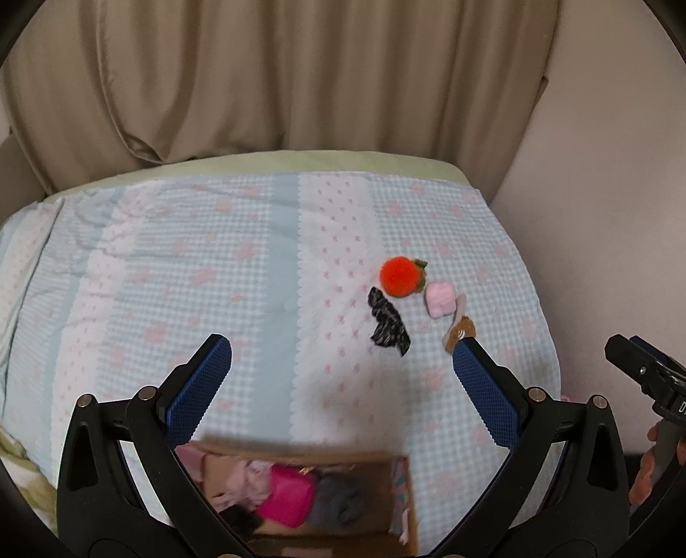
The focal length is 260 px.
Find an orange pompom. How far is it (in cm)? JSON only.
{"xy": [401, 276], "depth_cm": 47.9}
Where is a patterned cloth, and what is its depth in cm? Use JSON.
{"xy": [272, 262], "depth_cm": 54.0}
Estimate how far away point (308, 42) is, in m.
0.502
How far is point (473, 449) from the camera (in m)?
0.347
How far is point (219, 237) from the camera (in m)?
0.560
